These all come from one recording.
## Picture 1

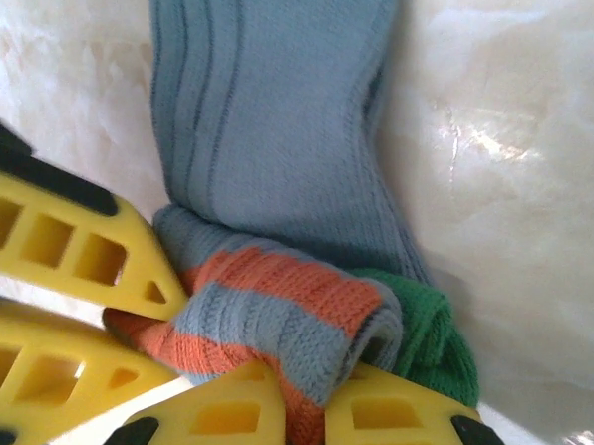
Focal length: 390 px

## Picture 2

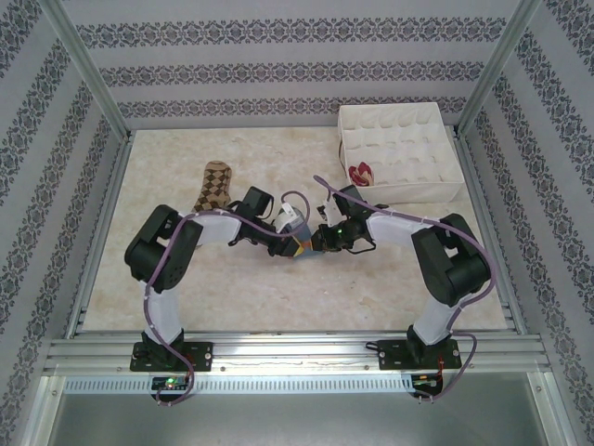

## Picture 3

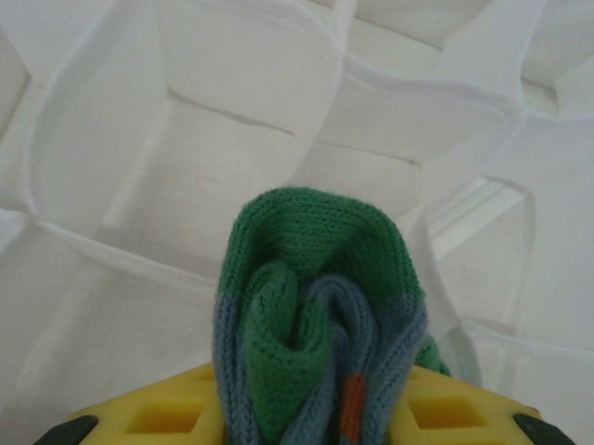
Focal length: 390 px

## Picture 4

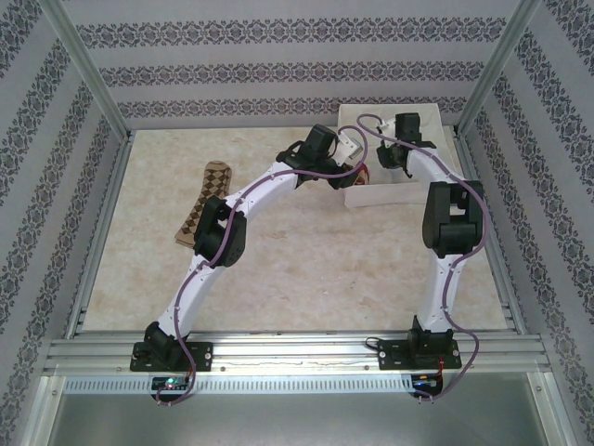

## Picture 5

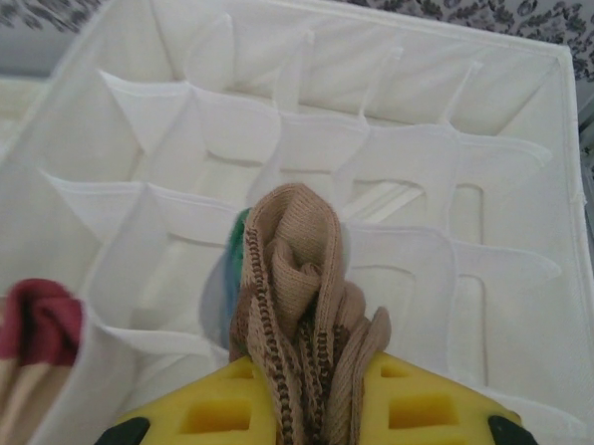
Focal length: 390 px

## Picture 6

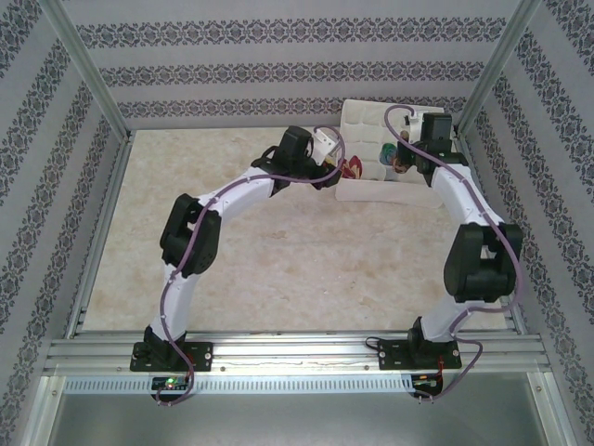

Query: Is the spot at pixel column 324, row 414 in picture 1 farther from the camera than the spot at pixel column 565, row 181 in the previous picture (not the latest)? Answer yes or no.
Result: No
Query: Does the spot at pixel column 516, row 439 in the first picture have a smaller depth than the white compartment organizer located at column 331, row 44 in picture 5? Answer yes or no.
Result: Yes
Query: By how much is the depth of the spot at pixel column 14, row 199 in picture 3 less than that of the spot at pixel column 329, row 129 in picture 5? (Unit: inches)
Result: 4.2 inches
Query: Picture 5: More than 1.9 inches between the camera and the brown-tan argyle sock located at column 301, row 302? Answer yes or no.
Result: Yes
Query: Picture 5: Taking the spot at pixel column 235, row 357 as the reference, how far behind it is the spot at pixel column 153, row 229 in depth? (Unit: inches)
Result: 6.5 inches
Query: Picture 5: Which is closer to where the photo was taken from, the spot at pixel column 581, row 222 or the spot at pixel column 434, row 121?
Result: The spot at pixel column 581, row 222
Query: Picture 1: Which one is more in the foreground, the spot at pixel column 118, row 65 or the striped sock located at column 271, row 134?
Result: The striped sock located at column 271, row 134
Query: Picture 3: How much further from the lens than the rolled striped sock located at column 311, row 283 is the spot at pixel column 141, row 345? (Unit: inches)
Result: 3.2 inches
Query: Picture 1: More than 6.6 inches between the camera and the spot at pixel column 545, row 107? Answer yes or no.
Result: No
